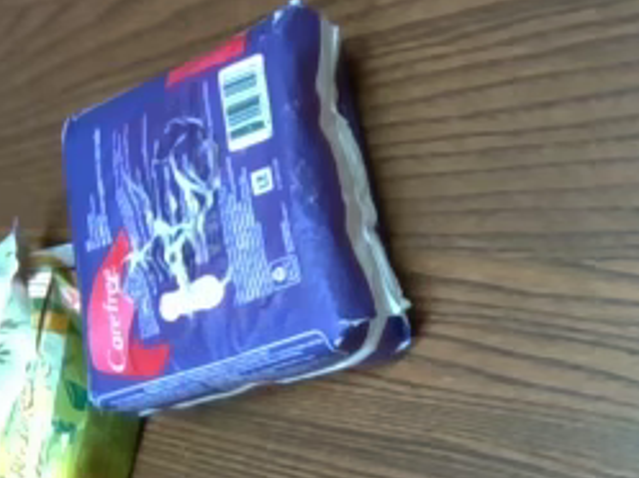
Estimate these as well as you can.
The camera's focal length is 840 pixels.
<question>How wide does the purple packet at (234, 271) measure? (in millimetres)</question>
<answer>It measures about 120 millimetres.</answer>
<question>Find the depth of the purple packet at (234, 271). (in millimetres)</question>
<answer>Roughly 294 millimetres.</answer>
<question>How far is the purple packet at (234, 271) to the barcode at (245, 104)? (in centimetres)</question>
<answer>roughly 6.0 centimetres</answer>
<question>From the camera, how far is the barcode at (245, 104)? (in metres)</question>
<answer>0.296 metres, roughly.</answer>
